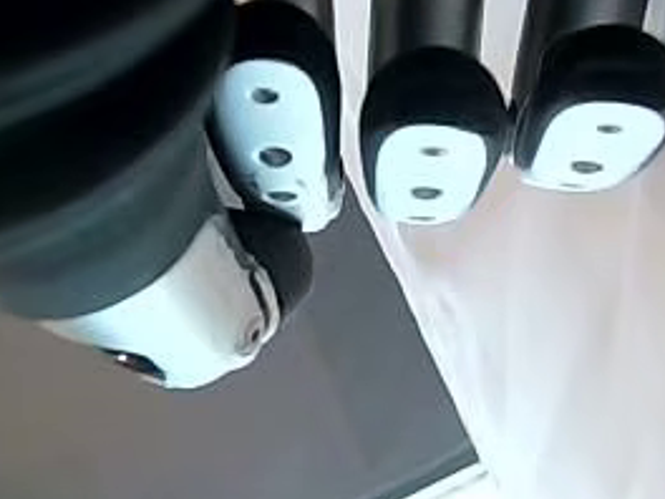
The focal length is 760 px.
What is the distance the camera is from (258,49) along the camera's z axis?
101mm

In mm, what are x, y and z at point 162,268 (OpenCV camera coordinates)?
(-19, 2, 86)

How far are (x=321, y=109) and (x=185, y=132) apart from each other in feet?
0.132

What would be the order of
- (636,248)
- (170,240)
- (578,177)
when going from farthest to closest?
(636,248) → (578,177) → (170,240)

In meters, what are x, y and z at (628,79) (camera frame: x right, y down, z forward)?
(0.039, -0.022, 0.100)

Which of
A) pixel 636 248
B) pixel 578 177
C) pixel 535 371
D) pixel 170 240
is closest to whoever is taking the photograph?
pixel 170 240

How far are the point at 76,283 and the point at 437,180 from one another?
0.204 feet

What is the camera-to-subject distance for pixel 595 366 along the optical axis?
214mm

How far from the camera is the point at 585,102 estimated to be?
10.2cm

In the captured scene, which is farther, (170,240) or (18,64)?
(170,240)

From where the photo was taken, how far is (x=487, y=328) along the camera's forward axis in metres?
0.286

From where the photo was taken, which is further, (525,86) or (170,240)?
(525,86)

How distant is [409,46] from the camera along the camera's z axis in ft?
0.373

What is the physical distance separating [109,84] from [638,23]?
3.13 inches

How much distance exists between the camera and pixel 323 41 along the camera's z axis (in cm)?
10.7

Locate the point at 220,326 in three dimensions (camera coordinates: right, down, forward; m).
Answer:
(-0.016, 0.011, 0.112)

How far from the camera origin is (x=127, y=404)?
6.679 ft

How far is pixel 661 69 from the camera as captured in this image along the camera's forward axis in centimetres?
10.0

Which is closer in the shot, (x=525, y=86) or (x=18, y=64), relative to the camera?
(x=18, y=64)

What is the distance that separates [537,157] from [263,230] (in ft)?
0.149

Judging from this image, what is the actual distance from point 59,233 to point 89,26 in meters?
0.019

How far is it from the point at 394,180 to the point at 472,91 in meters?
0.021

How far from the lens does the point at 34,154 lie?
0.204ft
